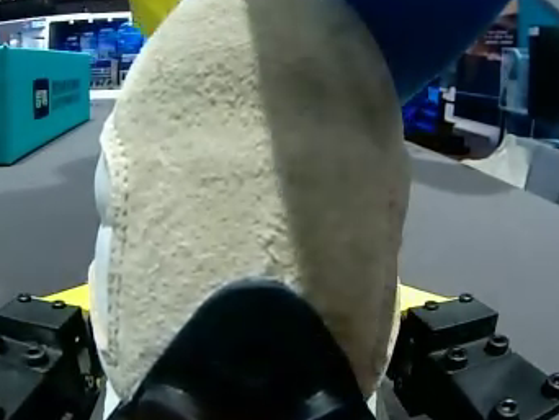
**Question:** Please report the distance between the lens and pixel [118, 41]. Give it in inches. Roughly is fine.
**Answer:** 171 in, roughly.

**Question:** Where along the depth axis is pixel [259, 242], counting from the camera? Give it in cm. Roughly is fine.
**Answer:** The camera is 5 cm from pixel [259, 242].

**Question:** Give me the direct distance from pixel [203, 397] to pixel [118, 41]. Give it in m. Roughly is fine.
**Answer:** Roughly 5.53 m.

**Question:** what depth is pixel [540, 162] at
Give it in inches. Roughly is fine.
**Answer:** 37 in or so.

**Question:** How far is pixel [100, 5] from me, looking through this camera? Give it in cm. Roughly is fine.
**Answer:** Pixel [100, 5] sits about 403 cm away.

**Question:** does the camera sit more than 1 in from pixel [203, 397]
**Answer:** yes

